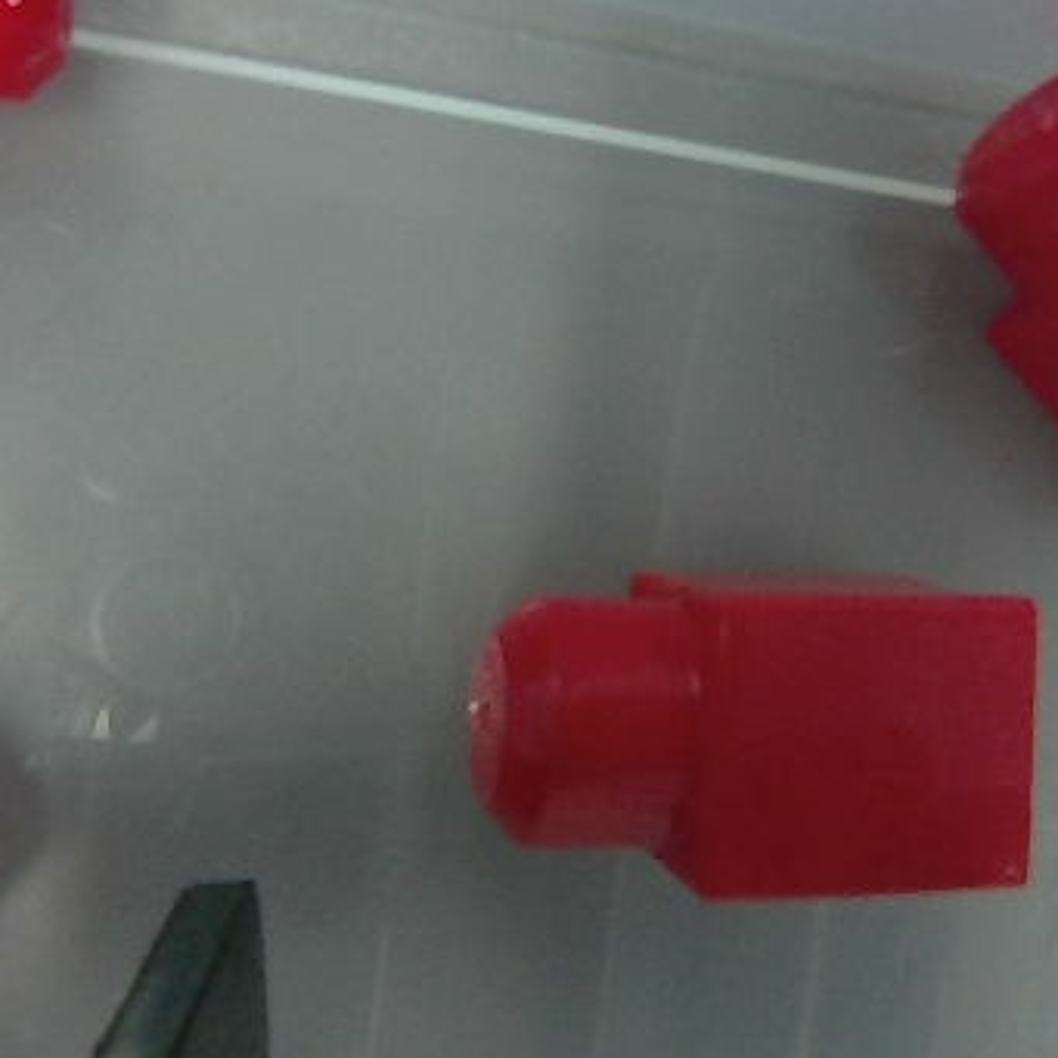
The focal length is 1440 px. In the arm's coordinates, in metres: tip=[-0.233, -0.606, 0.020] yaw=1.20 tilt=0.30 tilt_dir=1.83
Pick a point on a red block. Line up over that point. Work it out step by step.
Red block: at (774, 733)
Going straight down, the gripper lands at: (643, 865)
Error right in the image: about 0.003 m
Error up in the image: about 0.023 m
Image right, in the arm's axes = (cos(yaw), sin(yaw)) = (cos(1.20), sin(1.20)) = (0.362, 0.932)
Image up, in the arm's axes = (-sin(yaw), cos(yaw)) = (-0.932, 0.362)
Move = error right * image right + error up * image up = 0.003 * (0.362, 0.932) + 0.023 * (-0.932, 0.362) = (-0.020, 0.011) m
Target = tip + move = (-0.233, -0.606) + (-0.020, 0.011) = (-0.253, -0.595) m
Distance to move = sqrt((-0.020)^2 + 0.011^2) = 0.023 m
Lined up already (within 0.02 m)? 0.023 >= 0.02, so no
